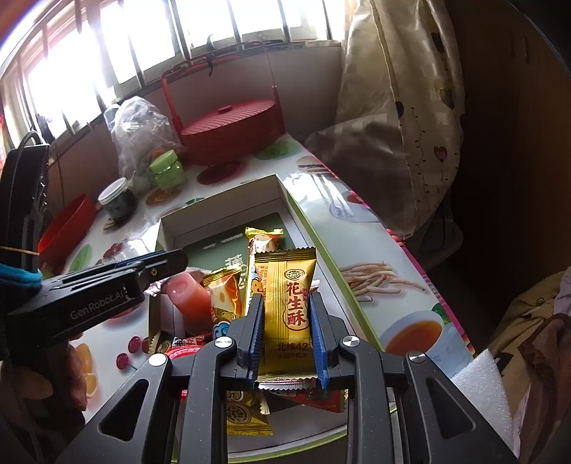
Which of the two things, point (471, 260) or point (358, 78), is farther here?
point (471, 260)

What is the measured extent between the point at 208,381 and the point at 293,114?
66.1 centimetres

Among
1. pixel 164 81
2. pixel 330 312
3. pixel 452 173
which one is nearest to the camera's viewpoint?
pixel 330 312

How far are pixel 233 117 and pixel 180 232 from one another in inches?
9.53

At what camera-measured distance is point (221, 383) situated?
0.200ft

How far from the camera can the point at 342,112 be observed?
0.544 metres

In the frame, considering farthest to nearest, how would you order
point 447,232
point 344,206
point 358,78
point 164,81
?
point 447,232 → point 358,78 → point 164,81 → point 344,206

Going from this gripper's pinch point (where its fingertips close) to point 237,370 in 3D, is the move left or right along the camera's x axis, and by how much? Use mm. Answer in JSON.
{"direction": "left", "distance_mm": 18}

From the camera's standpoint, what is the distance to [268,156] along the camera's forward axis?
36.9 centimetres

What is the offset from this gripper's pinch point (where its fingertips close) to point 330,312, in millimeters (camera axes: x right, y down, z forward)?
(33, 16, 27)

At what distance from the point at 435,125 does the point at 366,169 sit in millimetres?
222

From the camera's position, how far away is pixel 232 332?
0.086 m

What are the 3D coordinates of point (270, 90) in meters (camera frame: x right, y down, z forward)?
(-0.039, -0.420, 0.500)

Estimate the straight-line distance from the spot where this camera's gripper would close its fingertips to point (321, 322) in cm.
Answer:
4.2

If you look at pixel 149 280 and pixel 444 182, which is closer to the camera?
pixel 149 280

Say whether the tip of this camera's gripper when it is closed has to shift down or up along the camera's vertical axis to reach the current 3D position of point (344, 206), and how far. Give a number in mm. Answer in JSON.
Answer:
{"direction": "up", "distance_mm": 77}

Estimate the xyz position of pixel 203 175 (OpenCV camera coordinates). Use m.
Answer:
(-0.147, -0.123, 0.368)

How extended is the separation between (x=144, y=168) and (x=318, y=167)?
349 mm

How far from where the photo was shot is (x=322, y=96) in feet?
1.796

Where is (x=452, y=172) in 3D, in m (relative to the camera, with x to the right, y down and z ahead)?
(0.416, -0.175, 0.406)

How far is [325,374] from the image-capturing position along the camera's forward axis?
0.214 ft

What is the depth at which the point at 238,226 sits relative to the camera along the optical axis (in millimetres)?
243

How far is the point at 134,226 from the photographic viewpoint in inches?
11.96

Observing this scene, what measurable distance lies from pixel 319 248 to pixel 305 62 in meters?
0.604

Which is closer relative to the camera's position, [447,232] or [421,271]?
[421,271]

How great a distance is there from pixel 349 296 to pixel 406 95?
1.660 feet

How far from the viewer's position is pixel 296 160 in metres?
0.336
